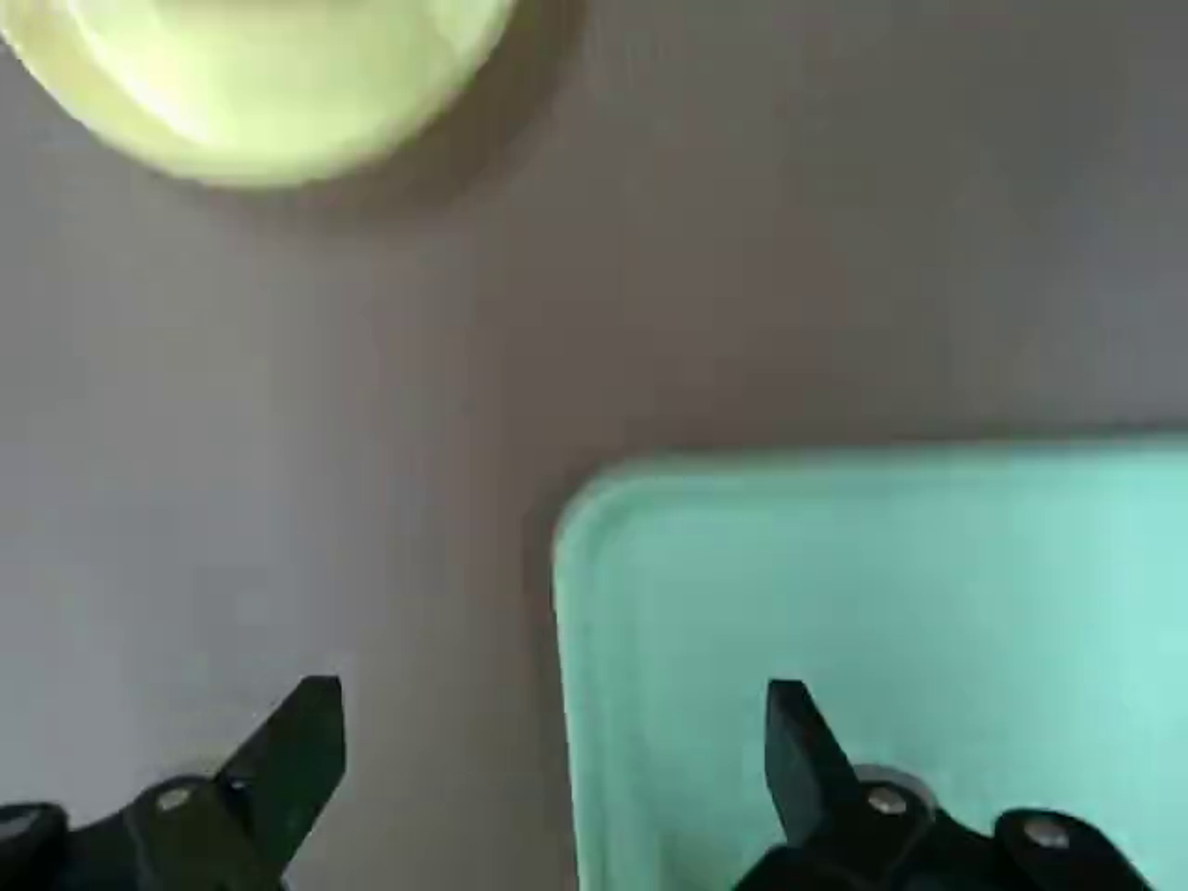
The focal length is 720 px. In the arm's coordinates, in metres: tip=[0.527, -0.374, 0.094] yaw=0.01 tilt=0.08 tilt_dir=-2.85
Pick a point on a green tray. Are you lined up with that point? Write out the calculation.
Green tray: at (975, 604)
Where the gripper would land: (597, 563)
Gap right in the picture ≈ 0.125 m
Gap up in the picture ≈ -0.011 m
Picture right, in the arm's axes = (cos(yaw), sin(yaw)) = (cos(0.01), sin(0.01)) = (1.000, 0.010)
Picture up, in the arm's axes = (-sin(yaw), cos(yaw)) = (-0.010, 1.000)
Move = gap right * picture right + gap up * picture up = 0.125 * (1.000, 0.010) + (-0.011) * (-0.010, 1.000) = (0.125, -0.010) m
Target = tip + move = (0.527, -0.374) + (0.125, -0.010) = (0.652, -0.384) m
Length of the move = sqrt(0.125^2 + (-0.010)^2) = 0.125 m
Lined up (within 0.02 m)? 0.125 >= 0.02, so no
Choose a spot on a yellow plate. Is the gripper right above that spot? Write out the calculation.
Yellow plate: at (257, 93)
Where the gripper would land: (597, 563)
Gap right in the picture ≈ -0.110 m
Gap up in the picture ≈ 0.156 m
Picture right, in the arm's axes = (cos(yaw), sin(yaw)) = (cos(0.01), sin(0.01)) = (1.000, 0.010)
Picture up, in the arm's axes = (-sin(yaw), cos(yaw)) = (-0.010, 1.000)
Move = gap right * picture right + gap up * picture up = -0.110 * (1.000, 0.010) + 0.156 * (-0.010, 1.000) = (-0.112, 0.155) m
Target = tip + move = (0.527, -0.374) + (-0.112, 0.155) = (0.415, -0.219) m
Length of the move = sqrt((-0.112)^2 + 0.155^2) = 0.191 m
Lined up (within 0.02 m)? 0.191 >= 0.02, so no
